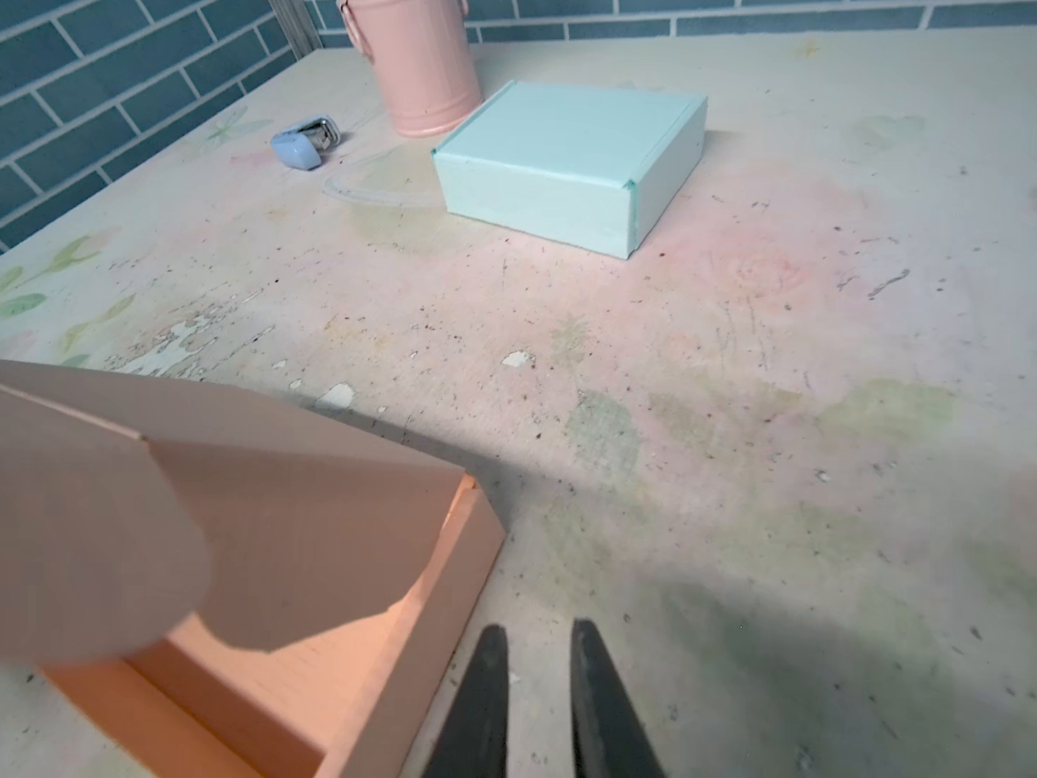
Operator: What is the longest dimension of the box at x=565, y=163 (mm)? A rough figure will do. Number only.
Robot: 168
Operator: Estimate the camera's range to the box at x=565, y=163. Give it in mm. A rough figure will do. Number only.
Robot: 284
